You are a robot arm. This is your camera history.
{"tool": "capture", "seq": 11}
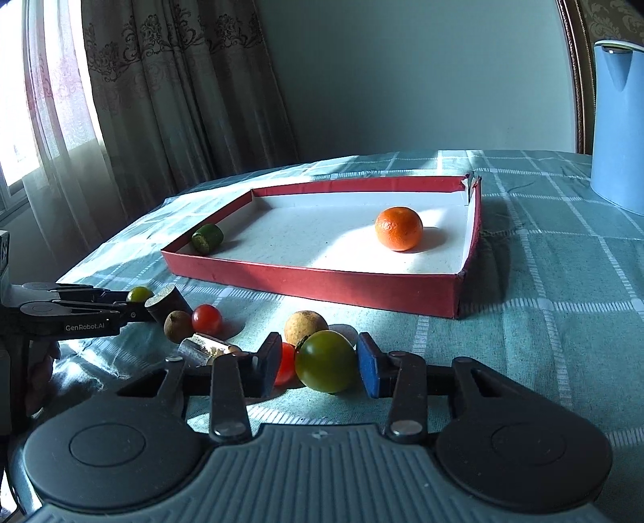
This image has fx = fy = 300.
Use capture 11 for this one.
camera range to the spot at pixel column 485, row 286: 19.8 centimetres
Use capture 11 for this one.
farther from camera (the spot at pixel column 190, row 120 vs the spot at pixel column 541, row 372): The spot at pixel column 190, row 120
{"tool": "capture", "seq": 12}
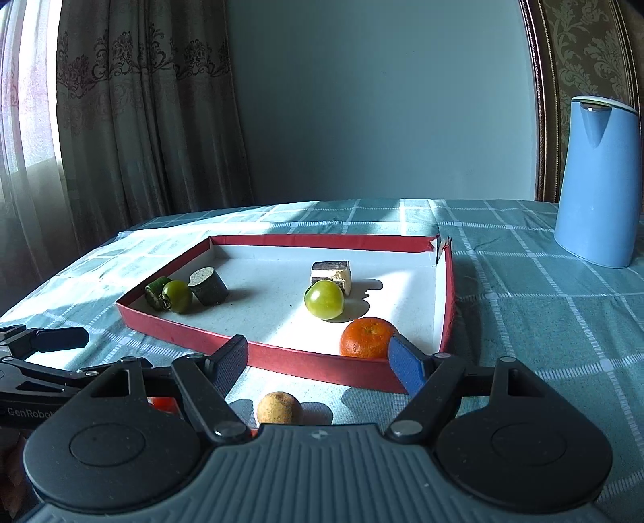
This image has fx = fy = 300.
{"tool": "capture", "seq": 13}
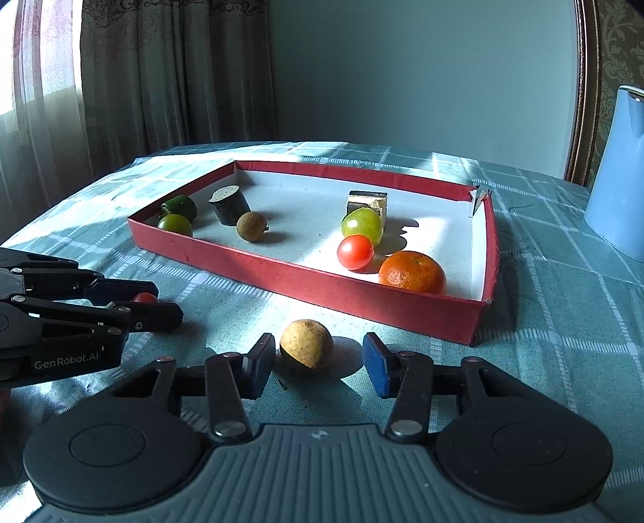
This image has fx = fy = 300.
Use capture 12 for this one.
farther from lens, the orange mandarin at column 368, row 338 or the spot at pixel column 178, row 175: The spot at pixel column 178, row 175
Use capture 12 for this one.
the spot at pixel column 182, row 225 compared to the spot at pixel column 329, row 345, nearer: The spot at pixel column 329, row 345
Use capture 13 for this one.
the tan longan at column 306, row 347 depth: 14.7 centimetres
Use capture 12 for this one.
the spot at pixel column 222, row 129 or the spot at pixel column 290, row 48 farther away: The spot at pixel column 222, row 129
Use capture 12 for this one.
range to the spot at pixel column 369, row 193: 114.3 centimetres
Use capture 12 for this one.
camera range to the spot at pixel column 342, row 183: 118.0 centimetres
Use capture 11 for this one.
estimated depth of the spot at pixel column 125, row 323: 21.0 centimetres
